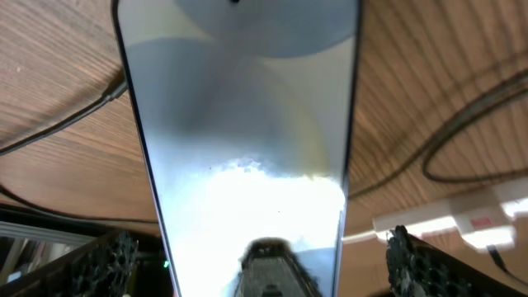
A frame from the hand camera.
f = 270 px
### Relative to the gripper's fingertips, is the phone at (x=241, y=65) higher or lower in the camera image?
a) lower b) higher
b

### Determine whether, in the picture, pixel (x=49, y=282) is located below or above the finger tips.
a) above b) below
b

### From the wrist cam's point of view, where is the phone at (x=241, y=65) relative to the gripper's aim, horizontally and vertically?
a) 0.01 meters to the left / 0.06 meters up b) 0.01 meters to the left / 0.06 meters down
a

